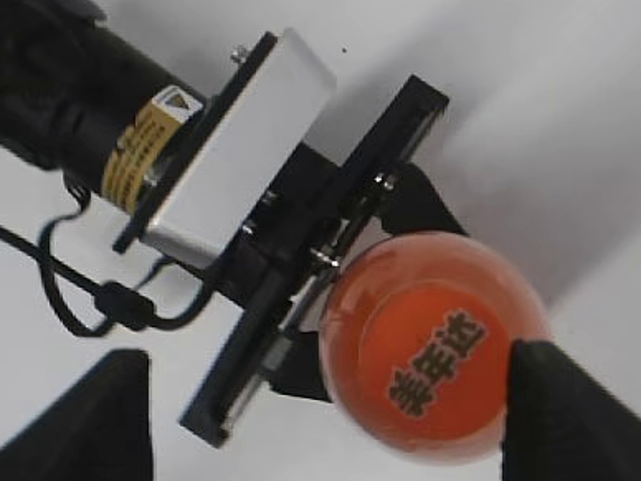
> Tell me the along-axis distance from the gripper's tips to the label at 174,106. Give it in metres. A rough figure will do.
0.19
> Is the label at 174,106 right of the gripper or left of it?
left
